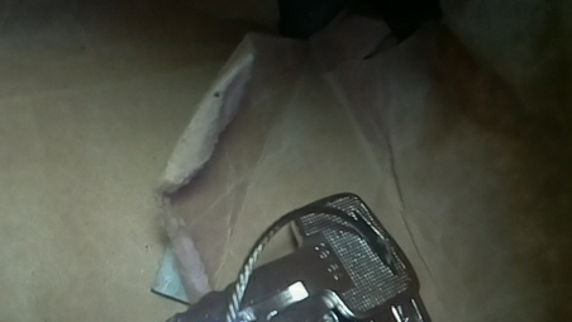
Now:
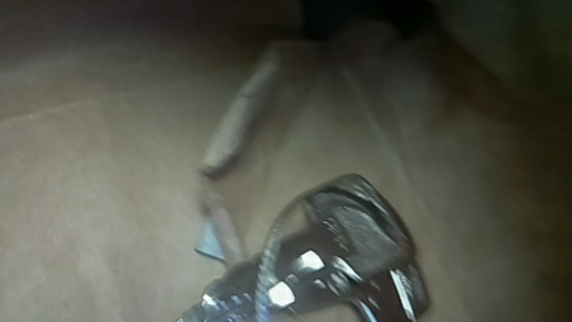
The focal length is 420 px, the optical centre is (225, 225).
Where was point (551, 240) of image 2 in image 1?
[564, 272]
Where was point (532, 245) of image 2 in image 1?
[542, 278]
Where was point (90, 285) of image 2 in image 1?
out of view
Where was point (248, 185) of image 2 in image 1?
[218, 208]
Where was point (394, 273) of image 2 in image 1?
[396, 310]
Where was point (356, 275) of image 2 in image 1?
[352, 314]
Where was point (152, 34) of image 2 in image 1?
[101, 22]
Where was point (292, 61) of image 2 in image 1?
[269, 62]
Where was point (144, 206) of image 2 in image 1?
[86, 233]
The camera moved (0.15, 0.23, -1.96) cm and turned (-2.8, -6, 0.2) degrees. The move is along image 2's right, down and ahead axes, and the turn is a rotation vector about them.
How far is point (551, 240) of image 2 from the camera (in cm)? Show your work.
Same point in image 1: (564, 272)
Lens distortion: too large to triangulate
Depth by eye ≈ 9.4 cm
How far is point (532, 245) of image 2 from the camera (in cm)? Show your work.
Same point in image 1: (542, 278)
Lens distortion: too large to triangulate
Depth by eye ≈ 9.8 cm
